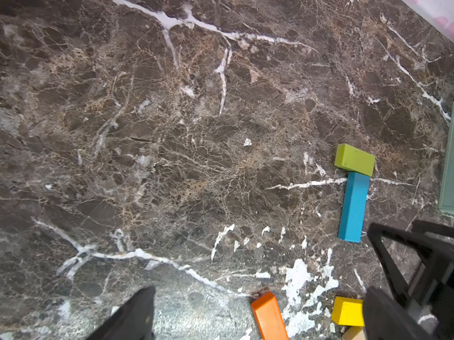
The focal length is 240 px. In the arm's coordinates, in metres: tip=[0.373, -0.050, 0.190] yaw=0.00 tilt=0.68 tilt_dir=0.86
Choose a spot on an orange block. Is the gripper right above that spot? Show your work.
Orange block: pixel (266, 310)
Where the gripper would land: (182, 223)
Gap right in the picture ≈ 0.094 m
Gap up in the picture ≈ -0.103 m
Picture right, in the arm's axes = (cos(yaw), sin(yaw)) = (cos(0.00), sin(0.00)) = (1.000, 0.000)
Picture up, in the arm's axes = (-sin(yaw), cos(yaw)) = (0.000, 1.000)
Move = gap right × picture right + gap up × picture up = 0.094 × (1.000, 0.000) + (-0.103) × (0.000, 1.000) = (0.094, -0.103) m
Target = tip + move = (0.373, -0.050) + (0.094, -0.103) = (0.467, -0.153) m
Distance to move = √(0.094² + (-0.103)²) = 0.139 m
Lined up (within 0.02 m)? 0.139 ≥ 0.02, so no
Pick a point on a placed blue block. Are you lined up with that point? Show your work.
Placed blue block: pixel (359, 181)
Where the gripper would land: (182, 223)
Gap right in the picture ≈ 0.237 m
Gap up in the picture ≈ 0.038 m
Picture right, in the arm's axes = (cos(yaw), sin(yaw)) = (cos(0.00), sin(0.00)) = (1.000, 0.000)
Picture up, in the arm's axes = (-sin(yaw), cos(yaw)) = (0.000, 1.000)
Move = gap right × picture right + gap up × picture up = 0.237 × (1.000, 0.000) + 0.038 × (0.000, 1.000) = (0.237, 0.038) m
Target = tip + move = (0.373, -0.050) + (0.237, 0.038) = (0.610, -0.012) m
Distance to move = √(0.237² + 0.038²) = 0.240 m
Lined up (within 0.02 m)? 0.240 ≥ 0.02, so no
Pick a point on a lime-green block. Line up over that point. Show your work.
Lime-green block: pixel (352, 160)
Where the gripper would land: (182, 223)
Gap right in the picture ≈ 0.222 m
Gap up in the picture ≈ 0.065 m
Picture right, in the arm's axes = (cos(yaw), sin(yaw)) = (cos(0.00), sin(0.00)) = (1.000, 0.000)
Picture up, in the arm's axes = (-sin(yaw), cos(yaw)) = (0.000, 1.000)
Move = gap right × picture right + gap up × picture up = 0.222 × (1.000, 0.000) + 0.065 × (0.000, 1.000) = (0.222, 0.065) m
Target = tip + move = (0.373, -0.050) + (0.222, 0.065) = (0.595, 0.015) m
Distance to move = √(0.222² + 0.065²) = 0.231 m
Lined up before the move (within 0.02 m)? 0.231 ≥ 0.02, so no
